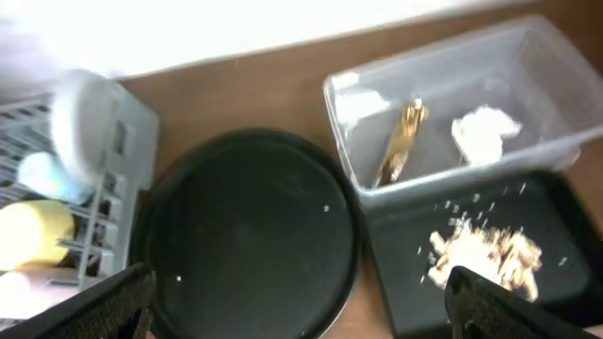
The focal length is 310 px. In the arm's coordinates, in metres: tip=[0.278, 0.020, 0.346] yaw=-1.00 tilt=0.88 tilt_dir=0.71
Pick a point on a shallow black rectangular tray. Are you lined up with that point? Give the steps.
Shallow black rectangular tray: pixel (405, 292)
Going straight down, the gripper lands at: (344, 304)
Gap right in the picture ≈ 0.081 m
Gap up in the picture ≈ 0.015 m
Picture right, in the arm's axes = (cos(yaw), sin(yaw)) = (cos(-1.00), sin(-1.00)) = (0.540, -0.841)
Picture up, in the arm's axes = (-sin(yaw), cos(yaw)) = (0.841, 0.540)
Move = gap right × picture right + gap up × picture up = 0.081 × (0.540, -0.841) + 0.015 × (0.841, 0.540) = (0.056, -0.060) m
Goal = tip + move = (0.278, 0.020) + (0.056, -0.060) = (0.334, -0.040) m
Length of the move = √(0.056² + (-0.060)²) = 0.082 m
Lined up (within 0.02 m)? 0.082 ≥ 0.02, so no
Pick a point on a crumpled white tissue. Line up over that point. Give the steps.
Crumpled white tissue: pixel (485, 132)
Going straight down, the gripper lands at: (344, 304)
Gap right in the picture ≈ 0.209 m
Gap up in the picture ≈ 0.216 m
Picture right, in the arm's axes = (cos(yaw), sin(yaw)) = (cos(-1.00), sin(-1.00)) = (0.540, -0.841)
Picture up, in the arm's axes = (-sin(yaw), cos(yaw)) = (0.841, 0.540)
Move = gap right × picture right + gap up × picture up = 0.209 × (0.540, -0.841) + 0.216 × (0.841, 0.540) = (0.295, -0.059) m
Goal = tip + move = (0.278, 0.020) + (0.295, -0.059) = (0.573, -0.039) m
Length of the move = √(0.295² + (-0.059)²) = 0.301 m
Lined up before moving (within 0.02 m)? 0.301 ≥ 0.02, so no
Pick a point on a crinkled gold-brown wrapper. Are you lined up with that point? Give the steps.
Crinkled gold-brown wrapper: pixel (400, 141)
Going straight down, the gripper lands at: (344, 304)
Gap right in the picture ≈ 0.098 m
Gap up in the picture ≈ 0.226 m
Picture right, in the arm's axes = (cos(yaw), sin(yaw)) = (cos(-1.00), sin(-1.00)) = (0.540, -0.841)
Picture up, in the arm's axes = (-sin(yaw), cos(yaw)) = (0.841, 0.540)
Move = gap right × picture right + gap up × picture up = 0.098 × (0.540, -0.841) + 0.226 × (0.841, 0.540) = (0.243, 0.040) m
Goal = tip + move = (0.278, 0.020) + (0.243, 0.040) = (0.521, 0.060) m
Length of the move = √(0.243² + 0.040²) = 0.246 m
Lined up (within 0.02 m)? 0.246 ≥ 0.02, so no
